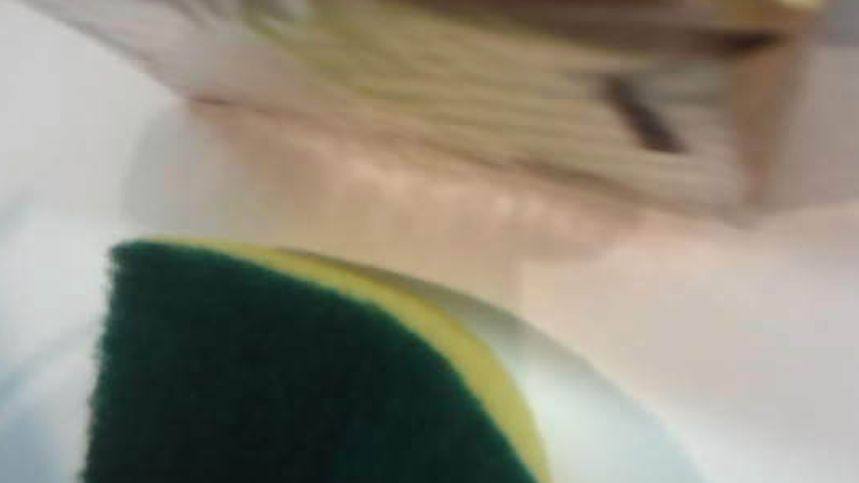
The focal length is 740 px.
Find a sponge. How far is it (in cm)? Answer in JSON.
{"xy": [303, 465], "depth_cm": 7.6}
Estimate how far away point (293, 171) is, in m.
0.12
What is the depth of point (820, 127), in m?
0.09
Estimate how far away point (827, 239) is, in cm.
8.7
